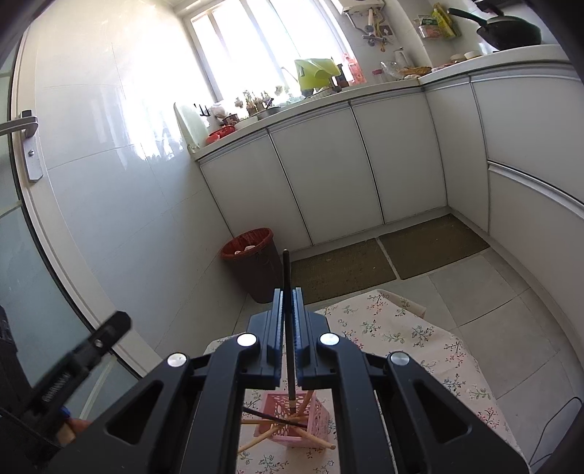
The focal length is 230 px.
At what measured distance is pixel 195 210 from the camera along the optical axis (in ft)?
3.13

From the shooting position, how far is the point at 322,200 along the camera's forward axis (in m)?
1.08

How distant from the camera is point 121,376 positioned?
1.008 ft

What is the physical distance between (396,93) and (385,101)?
0.257ft

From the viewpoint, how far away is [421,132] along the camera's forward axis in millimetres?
857

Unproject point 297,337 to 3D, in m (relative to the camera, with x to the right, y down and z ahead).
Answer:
(0.004, 0.038, 0.083)

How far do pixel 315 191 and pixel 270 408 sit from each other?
95.5cm

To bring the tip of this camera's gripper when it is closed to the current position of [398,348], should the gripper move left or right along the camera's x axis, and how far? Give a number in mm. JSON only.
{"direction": "right", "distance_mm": 204}

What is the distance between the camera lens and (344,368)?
0.06 meters

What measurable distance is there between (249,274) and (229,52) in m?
1.69

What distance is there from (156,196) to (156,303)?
0.39 metres

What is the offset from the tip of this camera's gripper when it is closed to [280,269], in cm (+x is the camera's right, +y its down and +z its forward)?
(-3.5, 9.8, 93.5)

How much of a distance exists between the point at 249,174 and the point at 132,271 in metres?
0.71

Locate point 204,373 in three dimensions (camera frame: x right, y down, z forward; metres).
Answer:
(-0.029, 0.045, 0.063)

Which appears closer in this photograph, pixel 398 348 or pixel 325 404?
pixel 325 404

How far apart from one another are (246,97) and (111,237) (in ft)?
4.48

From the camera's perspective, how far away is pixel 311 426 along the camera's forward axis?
0.671ft

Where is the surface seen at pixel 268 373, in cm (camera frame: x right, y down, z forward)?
(-0.6, 4.3, 6.4)

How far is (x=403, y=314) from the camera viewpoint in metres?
0.40

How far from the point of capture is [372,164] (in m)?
0.97

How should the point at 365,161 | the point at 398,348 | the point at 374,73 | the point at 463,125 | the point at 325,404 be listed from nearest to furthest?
the point at 325,404, the point at 398,348, the point at 463,125, the point at 365,161, the point at 374,73

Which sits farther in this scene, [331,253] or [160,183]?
[331,253]

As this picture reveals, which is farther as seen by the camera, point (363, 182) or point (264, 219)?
point (264, 219)

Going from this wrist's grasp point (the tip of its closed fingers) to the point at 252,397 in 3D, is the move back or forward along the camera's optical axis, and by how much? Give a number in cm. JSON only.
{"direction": "forward", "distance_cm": 23.3}

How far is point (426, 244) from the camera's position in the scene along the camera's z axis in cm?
94.1

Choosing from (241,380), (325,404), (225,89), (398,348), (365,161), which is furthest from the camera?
(225,89)

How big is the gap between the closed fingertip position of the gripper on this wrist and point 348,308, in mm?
388
